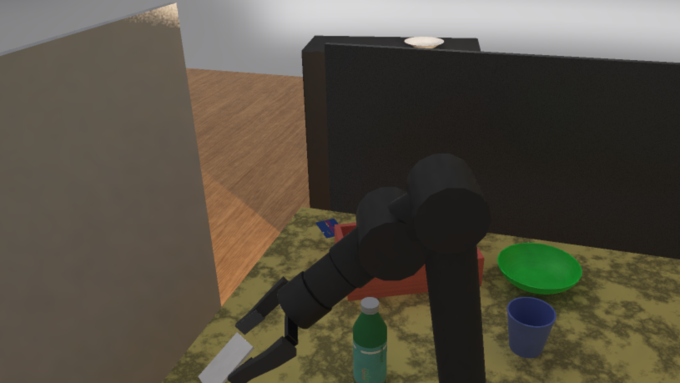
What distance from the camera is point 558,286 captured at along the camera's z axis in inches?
49.56

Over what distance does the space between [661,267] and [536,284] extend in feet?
1.036

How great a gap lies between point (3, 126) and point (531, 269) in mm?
1112

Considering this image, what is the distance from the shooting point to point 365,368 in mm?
981

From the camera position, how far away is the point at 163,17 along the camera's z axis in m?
1.432

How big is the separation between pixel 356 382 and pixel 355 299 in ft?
0.830

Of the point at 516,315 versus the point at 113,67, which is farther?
the point at 113,67

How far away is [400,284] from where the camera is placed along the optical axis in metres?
1.242

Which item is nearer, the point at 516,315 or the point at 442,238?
the point at 442,238

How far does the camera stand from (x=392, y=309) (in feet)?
3.971

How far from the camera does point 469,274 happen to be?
0.644m

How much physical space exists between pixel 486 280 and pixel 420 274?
0.168m

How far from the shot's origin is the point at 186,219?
1647 mm

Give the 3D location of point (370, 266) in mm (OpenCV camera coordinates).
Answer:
(35, 86, 659)

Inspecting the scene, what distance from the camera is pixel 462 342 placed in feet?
2.244

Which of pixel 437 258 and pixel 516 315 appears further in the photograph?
pixel 516 315

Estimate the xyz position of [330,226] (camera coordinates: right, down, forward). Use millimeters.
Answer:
(-24, 92, 1520)
